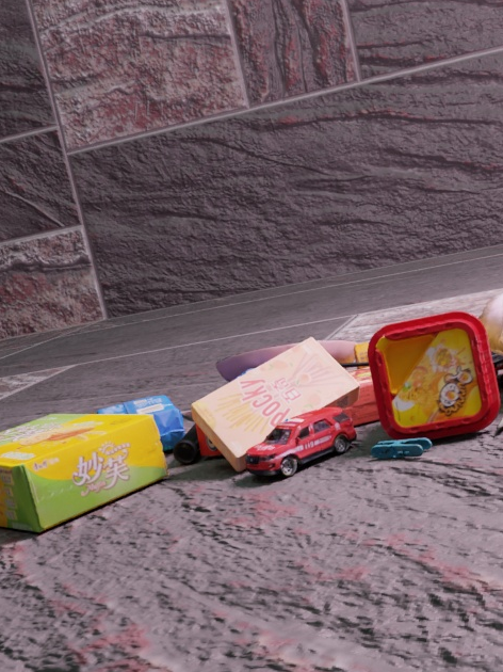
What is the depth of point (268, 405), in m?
0.992
